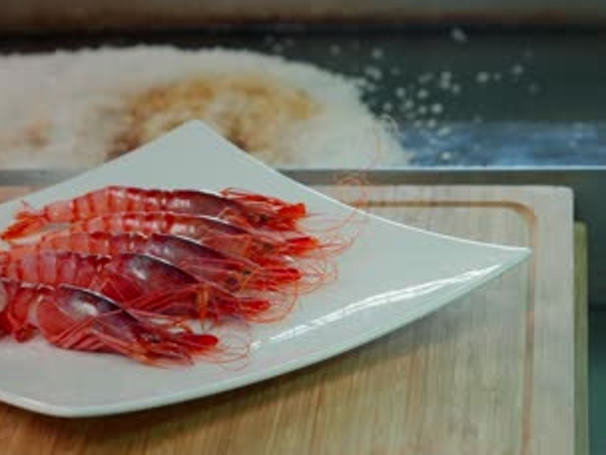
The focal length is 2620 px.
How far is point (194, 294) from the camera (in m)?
1.287
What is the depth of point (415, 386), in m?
1.249
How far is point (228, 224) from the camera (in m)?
1.344
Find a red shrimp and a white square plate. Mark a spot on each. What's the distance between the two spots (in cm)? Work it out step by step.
Red shrimp: pixel (164, 202), depth ≈ 137.1 cm
White square plate: pixel (288, 344), depth ≈ 125.1 cm
Gap across the image ≈ 9.1 cm
Depth gap = 137.1 - 125.1 = 12.0 cm
Total distance = sqrt(gap across the image^2 + depth gap^2) = sqrt(9.1^2 + 12.0^2) = 15.1 cm
